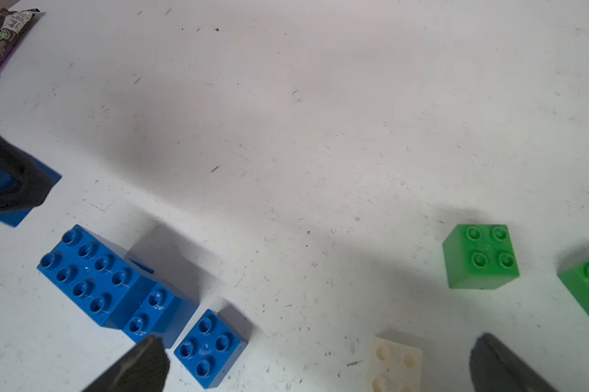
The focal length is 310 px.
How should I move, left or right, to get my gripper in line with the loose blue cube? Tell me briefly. My answer: left.
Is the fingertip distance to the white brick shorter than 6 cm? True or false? False.
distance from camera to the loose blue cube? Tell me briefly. Maybe 20.0 cm.
